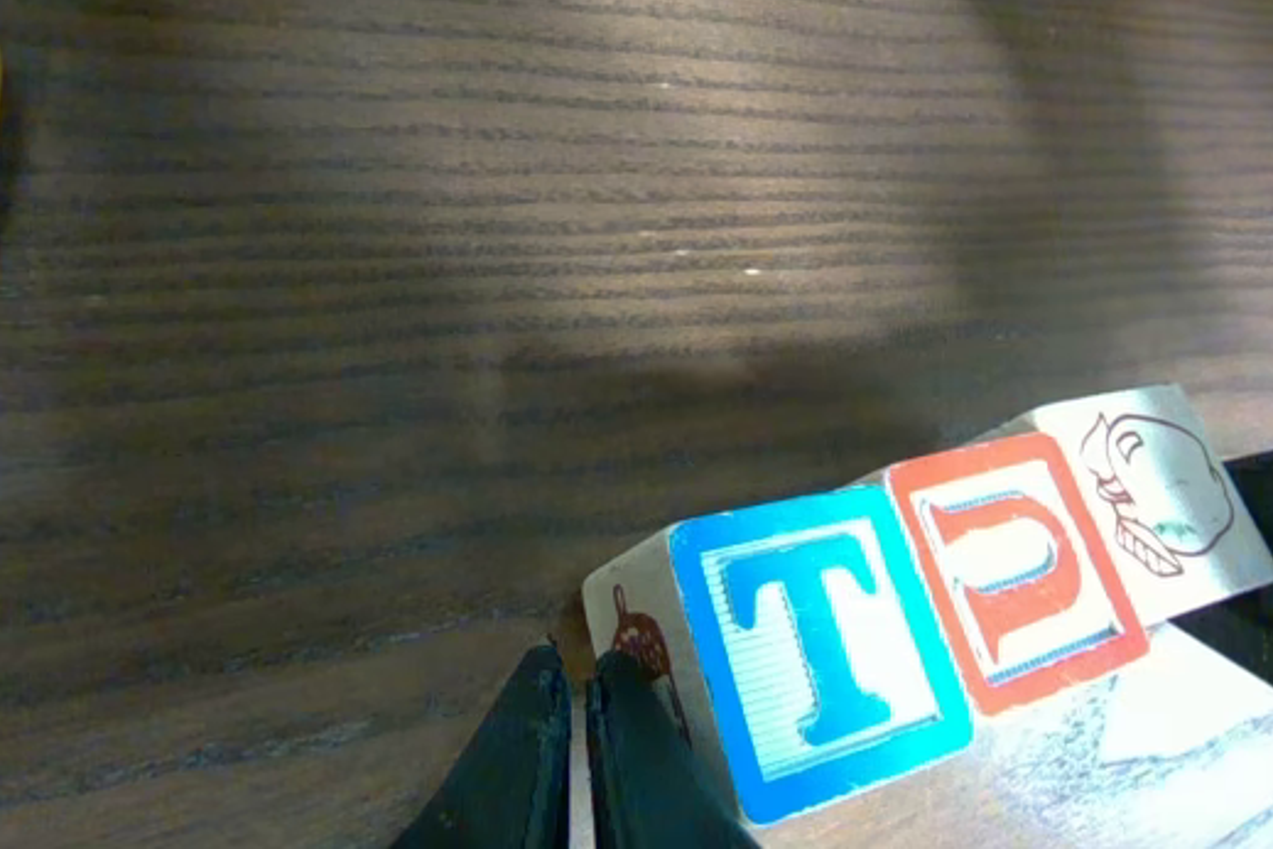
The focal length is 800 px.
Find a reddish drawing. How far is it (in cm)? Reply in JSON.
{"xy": [1146, 457], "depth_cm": 10.6}
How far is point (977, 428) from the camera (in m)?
0.150
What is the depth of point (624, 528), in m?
0.116
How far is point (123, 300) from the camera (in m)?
0.089
